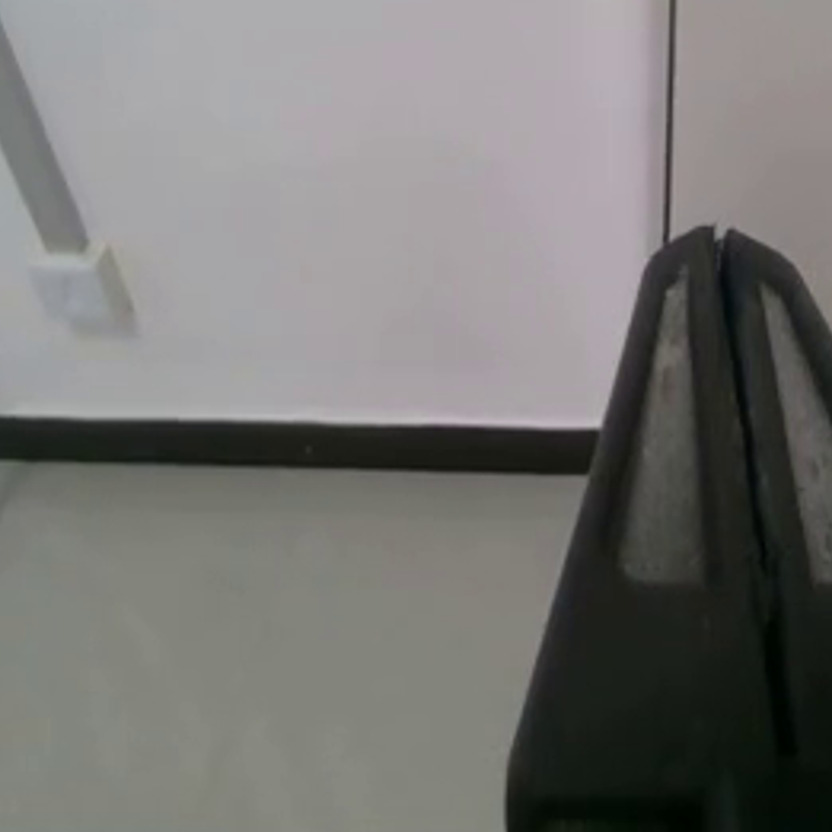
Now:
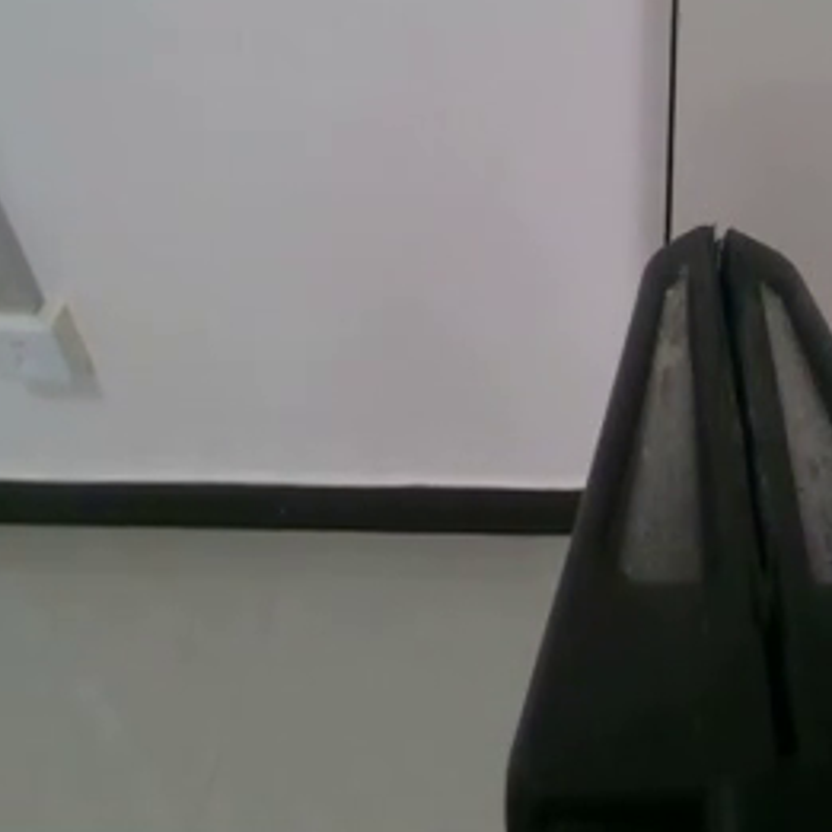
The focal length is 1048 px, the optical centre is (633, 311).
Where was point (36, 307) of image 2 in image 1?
[82, 247]
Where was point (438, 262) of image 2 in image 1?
[457, 206]
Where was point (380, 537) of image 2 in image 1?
[400, 474]
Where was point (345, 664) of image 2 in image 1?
[368, 588]
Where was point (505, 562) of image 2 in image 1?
[517, 498]
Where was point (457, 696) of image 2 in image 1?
[473, 617]
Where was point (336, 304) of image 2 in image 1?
[362, 247]
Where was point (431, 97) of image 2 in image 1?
[453, 47]
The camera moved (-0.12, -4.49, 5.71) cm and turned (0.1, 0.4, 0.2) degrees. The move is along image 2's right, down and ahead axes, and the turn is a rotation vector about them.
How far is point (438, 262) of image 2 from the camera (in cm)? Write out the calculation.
Match in image 1: (457, 206)
Lens distortion: small
With the camera's turn undone = (457, 206) rotated by (-0.1, -0.4, -0.2) degrees = (449, 208)
Disparity in y = 208 − 262 = -54 px
Pixels from centre = 208 − 311 = -103 px
Depth = (focal length × move down − pixels from centre × move ahead) / disparity = (1048 × (-4.49) − (-103) × 5.71) / (-54) = (-4705.52 − (-588.13)) / (-54) = -4117.39 / (-54) = 76.2 cm
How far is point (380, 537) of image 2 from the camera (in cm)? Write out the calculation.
Match in image 1: (400, 474)
Lens distortion: small
With the camera's turn undone = (400, 474) rotated by (-0.1, -0.4, -0.2) degrees = (393, 477)
Disparity in y = 477 − 537 = -60 px
Pixels from centre = 477 − 311 = 166 px
Depth = (focal length × move down − pixels from centre × move ahead) / disparity = (1048 × (-4.49) − 166 × 5.71) / (-60) = (-4705.52 − 947.86) / (-60) = -5653.38 / (-60) = 94.2 cm
